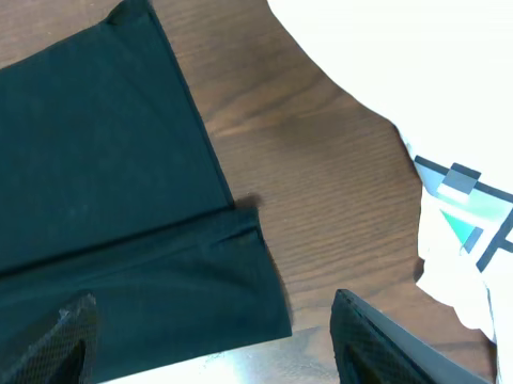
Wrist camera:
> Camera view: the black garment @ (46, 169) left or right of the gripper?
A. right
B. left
B. left
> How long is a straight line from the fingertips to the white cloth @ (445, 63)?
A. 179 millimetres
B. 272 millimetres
B. 272 millimetres
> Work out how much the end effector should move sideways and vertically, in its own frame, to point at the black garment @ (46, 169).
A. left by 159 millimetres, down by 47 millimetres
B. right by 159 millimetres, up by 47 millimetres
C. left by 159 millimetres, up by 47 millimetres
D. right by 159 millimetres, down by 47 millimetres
A. left by 159 millimetres, down by 47 millimetres
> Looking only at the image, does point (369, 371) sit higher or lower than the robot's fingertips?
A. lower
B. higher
A. lower
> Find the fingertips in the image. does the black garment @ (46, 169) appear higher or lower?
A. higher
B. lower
A. higher
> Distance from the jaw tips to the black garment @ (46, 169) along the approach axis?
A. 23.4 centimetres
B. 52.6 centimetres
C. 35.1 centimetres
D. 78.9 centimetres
A. 23.4 centimetres
